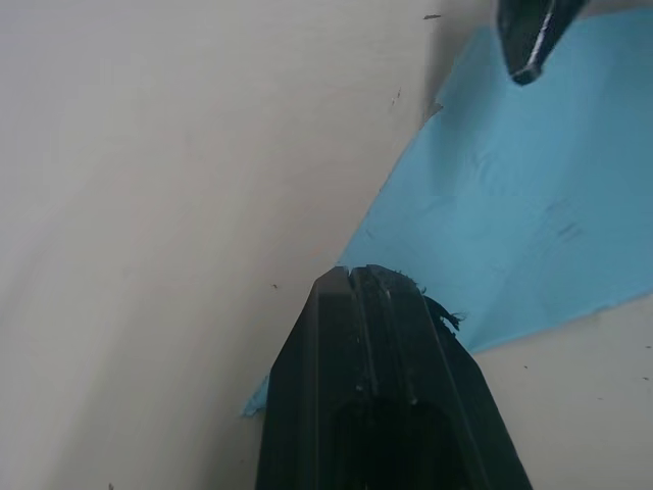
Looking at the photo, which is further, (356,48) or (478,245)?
(356,48)

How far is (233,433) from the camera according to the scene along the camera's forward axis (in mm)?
88

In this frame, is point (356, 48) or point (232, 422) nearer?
point (232, 422)

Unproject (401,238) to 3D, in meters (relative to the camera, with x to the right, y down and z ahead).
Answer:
(0.019, -0.001, 0.103)

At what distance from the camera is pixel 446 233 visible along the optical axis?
0.102 m

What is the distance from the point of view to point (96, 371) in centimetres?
10.2

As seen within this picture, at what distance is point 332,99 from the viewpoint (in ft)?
0.464

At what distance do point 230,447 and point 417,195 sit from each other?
0.251 ft

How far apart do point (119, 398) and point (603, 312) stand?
0.116 m

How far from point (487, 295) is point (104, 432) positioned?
0.096 m

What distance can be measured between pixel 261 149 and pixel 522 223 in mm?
83

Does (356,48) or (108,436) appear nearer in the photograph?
(108,436)

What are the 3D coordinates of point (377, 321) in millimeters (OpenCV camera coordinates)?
(8, 13, 66)

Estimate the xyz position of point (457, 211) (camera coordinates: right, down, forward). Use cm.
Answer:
(3.4, -0.8, 10.4)

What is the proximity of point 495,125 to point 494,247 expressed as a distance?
1.54 inches

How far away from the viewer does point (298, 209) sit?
0.118 metres

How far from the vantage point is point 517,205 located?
0.104 m

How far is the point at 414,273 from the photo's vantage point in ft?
0.325

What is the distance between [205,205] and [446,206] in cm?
7.3

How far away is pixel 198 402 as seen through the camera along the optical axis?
0.307ft

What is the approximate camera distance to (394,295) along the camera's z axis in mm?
71
